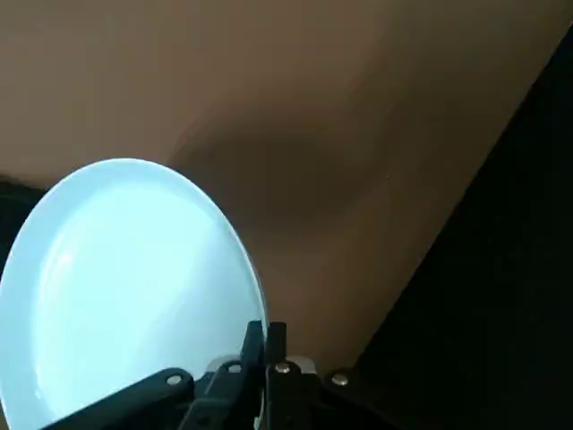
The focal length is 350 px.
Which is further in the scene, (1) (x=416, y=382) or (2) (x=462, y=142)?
(1) (x=416, y=382)

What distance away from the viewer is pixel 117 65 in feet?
0.919

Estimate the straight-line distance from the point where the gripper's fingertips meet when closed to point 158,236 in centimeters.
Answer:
7.9

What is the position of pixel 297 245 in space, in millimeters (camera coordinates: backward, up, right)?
(-449, -38, 13)

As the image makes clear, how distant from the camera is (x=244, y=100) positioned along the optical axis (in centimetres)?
33.5

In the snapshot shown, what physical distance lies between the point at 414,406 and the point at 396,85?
468 mm

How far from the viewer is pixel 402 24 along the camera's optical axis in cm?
36.3

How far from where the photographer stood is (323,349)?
57.9 cm

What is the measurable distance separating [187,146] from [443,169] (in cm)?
35.7

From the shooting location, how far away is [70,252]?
198 mm

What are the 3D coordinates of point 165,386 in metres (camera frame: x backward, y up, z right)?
(-0.099, -0.049, -0.035)

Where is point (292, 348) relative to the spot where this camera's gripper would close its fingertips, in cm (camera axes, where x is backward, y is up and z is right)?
(-38.8, -15.3, 1.6)

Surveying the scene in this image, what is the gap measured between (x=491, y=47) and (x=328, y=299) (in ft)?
1.304

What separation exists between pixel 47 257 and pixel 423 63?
1.336 ft

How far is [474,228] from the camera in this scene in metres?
0.511

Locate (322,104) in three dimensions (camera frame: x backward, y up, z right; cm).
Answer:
(-36.9, 12.0, 3.7)

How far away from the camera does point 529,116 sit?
1.579 ft

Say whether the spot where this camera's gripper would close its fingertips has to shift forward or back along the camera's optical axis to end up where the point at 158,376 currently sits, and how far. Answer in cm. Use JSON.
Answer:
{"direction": "back", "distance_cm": 5.3}

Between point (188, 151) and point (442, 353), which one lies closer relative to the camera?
point (188, 151)

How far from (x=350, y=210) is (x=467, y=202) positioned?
0.678 ft

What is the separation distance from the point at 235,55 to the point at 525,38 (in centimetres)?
38.6

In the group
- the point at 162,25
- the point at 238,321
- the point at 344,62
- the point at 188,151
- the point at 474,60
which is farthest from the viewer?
the point at 474,60

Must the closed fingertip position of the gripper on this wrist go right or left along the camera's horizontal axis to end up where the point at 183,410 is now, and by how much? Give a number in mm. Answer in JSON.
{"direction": "left", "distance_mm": 20}

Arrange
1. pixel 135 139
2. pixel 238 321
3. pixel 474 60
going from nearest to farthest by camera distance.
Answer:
pixel 238 321 → pixel 135 139 → pixel 474 60

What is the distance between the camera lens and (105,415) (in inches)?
3.43

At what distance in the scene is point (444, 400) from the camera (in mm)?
495
